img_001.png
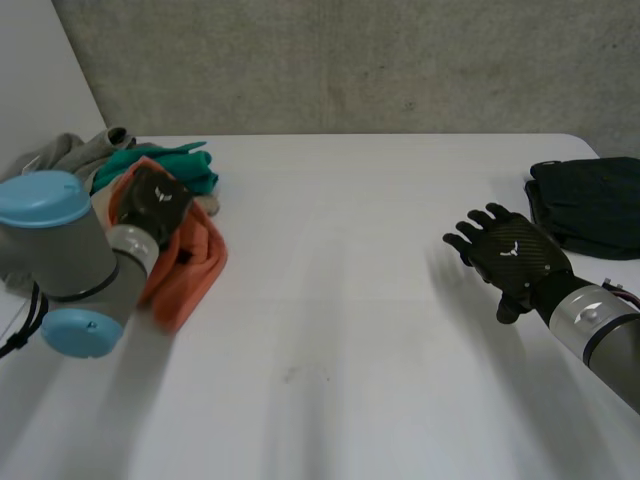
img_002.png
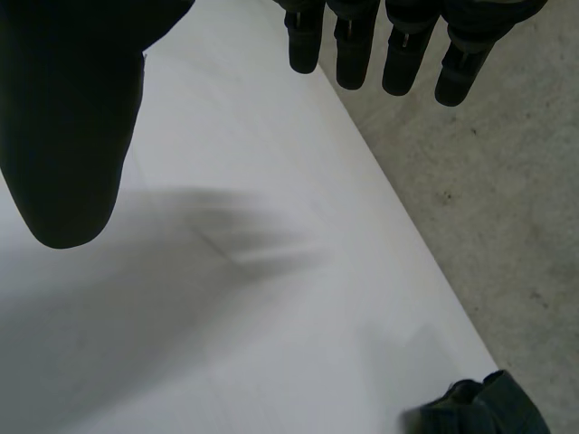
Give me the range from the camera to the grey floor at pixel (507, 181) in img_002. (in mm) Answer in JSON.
{"estimate_mm": 575}
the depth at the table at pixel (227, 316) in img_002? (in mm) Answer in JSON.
{"estimate_mm": 212}
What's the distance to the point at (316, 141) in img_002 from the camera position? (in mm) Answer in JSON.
{"estimate_mm": 483}
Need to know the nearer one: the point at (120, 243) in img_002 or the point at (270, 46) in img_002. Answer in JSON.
{"estimate": "point at (120, 243) in img_002"}
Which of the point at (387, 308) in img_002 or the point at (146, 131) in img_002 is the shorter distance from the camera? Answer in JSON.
{"estimate": "point at (146, 131) in img_002"}
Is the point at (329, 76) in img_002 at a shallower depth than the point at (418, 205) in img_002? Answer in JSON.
{"estimate": false}
